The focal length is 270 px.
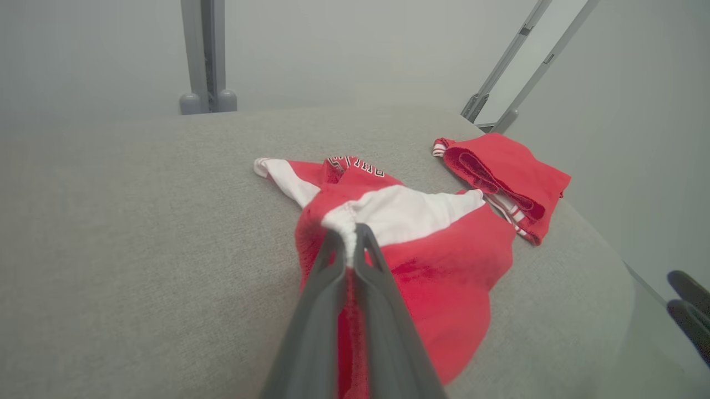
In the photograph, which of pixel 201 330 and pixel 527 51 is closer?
pixel 201 330

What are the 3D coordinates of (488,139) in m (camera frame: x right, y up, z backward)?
(0.215, 0.114, -0.426)

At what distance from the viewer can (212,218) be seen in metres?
0.22

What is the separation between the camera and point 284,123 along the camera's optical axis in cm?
34.9

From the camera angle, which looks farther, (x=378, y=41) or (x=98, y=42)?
(x=378, y=41)

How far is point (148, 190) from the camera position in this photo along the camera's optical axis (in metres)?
0.22

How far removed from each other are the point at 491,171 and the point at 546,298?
0.16 m

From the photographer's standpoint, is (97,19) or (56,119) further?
(56,119)

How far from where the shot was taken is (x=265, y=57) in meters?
0.57

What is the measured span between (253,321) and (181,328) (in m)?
0.04

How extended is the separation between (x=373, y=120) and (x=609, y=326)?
1.312 feet

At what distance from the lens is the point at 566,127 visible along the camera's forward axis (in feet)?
2.92

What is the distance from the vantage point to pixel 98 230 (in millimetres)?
190

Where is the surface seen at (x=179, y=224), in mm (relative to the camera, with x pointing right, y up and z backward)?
(-133, -10, -210)

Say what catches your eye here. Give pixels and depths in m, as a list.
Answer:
- folded red garment (511,171): 0.358 m
- post (211,55): 0.523 m

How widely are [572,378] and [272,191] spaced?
330 millimetres

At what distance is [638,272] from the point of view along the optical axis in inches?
30.96

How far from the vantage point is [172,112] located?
0.55 metres
